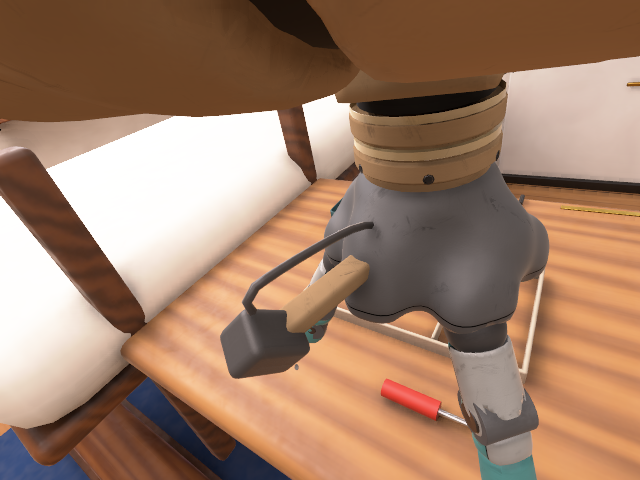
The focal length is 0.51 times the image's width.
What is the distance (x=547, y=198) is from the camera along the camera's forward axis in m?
2.025

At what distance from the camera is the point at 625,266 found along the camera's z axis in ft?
1.520

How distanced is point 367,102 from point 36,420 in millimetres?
615

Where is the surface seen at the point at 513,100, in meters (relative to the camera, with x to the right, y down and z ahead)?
(1.139, -0.821, 1.979)

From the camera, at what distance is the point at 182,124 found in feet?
4.239

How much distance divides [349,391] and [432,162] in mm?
339

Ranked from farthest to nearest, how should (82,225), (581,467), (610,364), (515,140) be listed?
1. (515,140)
2. (82,225)
3. (610,364)
4. (581,467)

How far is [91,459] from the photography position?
1.070 m

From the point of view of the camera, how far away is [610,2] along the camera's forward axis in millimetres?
16

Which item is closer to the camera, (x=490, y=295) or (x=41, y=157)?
(x=490, y=295)

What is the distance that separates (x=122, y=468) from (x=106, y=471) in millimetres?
59

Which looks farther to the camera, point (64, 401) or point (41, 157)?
point (41, 157)

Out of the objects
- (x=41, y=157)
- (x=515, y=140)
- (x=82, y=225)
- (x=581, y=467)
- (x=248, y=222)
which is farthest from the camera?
(x=41, y=157)

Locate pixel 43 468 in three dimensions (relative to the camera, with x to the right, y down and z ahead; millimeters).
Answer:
(-1011, 835, 1228)

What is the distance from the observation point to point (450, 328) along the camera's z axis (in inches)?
5.32

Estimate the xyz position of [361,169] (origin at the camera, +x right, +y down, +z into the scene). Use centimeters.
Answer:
(1.7, -2.9, 14.0)

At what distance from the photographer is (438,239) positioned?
132mm

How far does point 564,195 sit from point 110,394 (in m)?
2.388

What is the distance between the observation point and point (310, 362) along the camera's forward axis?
432 millimetres

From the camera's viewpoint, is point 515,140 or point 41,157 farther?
point 41,157

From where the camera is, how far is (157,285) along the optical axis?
0.563 meters

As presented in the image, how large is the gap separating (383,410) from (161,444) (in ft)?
3.358

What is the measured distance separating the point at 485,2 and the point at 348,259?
127 millimetres
